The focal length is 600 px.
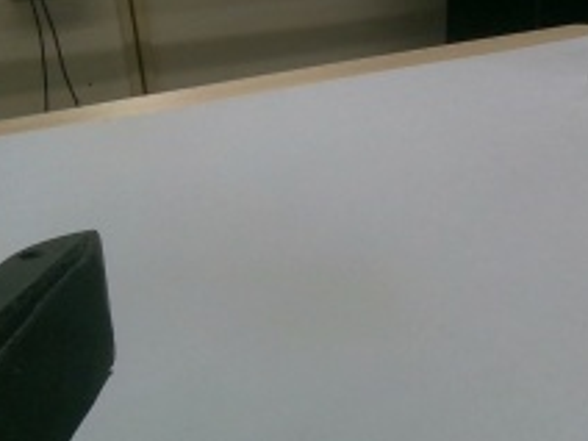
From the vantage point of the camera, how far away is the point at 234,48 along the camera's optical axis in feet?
5.323

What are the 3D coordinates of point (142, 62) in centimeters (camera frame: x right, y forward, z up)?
(-37.2, 150.9, 39.2)

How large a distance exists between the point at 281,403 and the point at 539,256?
0.462ft

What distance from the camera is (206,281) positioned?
0.263 metres

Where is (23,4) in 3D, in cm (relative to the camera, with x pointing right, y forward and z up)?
(-57.4, 130.7, 46.1)

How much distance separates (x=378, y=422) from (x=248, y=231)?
0.128 m

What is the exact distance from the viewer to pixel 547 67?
502mm

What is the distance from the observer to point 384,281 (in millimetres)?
258

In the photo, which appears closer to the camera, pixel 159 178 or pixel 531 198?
pixel 531 198

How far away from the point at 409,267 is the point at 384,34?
1711mm

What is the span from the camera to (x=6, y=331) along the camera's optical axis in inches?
2.75

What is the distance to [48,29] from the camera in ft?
4.437

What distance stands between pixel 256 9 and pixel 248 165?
1352 millimetres

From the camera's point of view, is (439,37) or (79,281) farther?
(439,37)

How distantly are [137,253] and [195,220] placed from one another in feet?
0.120

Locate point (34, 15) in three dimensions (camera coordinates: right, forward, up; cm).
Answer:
(-55.8, 132.6, 44.4)

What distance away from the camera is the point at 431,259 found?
270mm

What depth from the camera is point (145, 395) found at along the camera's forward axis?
0.688 feet

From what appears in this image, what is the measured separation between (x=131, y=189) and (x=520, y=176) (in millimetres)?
217

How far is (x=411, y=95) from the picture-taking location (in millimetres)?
451

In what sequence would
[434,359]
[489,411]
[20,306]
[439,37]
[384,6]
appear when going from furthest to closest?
[439,37] → [384,6] → [434,359] → [489,411] → [20,306]

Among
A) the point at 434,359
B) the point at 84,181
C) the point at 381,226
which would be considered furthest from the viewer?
the point at 84,181

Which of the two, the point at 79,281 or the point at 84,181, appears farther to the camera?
the point at 84,181
